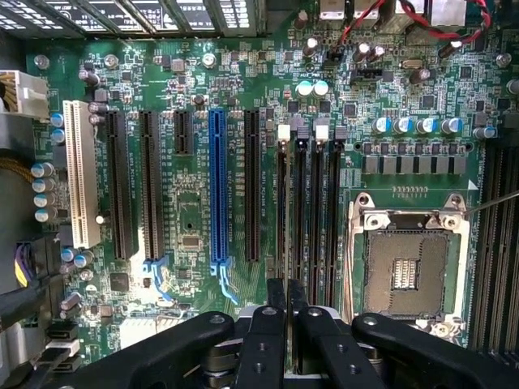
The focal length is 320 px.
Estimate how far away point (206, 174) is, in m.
0.194
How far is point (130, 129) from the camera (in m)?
0.190
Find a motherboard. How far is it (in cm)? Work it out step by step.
Location: (225, 165)
Edges: (38, 189), (483, 170)
Apparent size = sqrt((483 - 38)^2 + (189 - 170)^2) = 445 px
Actual size ≈ 26.5 cm
Depth = focal length * actual size / apparent size = 320 * 26.5 / 445 = 19.1 cm
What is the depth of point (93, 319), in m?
0.208
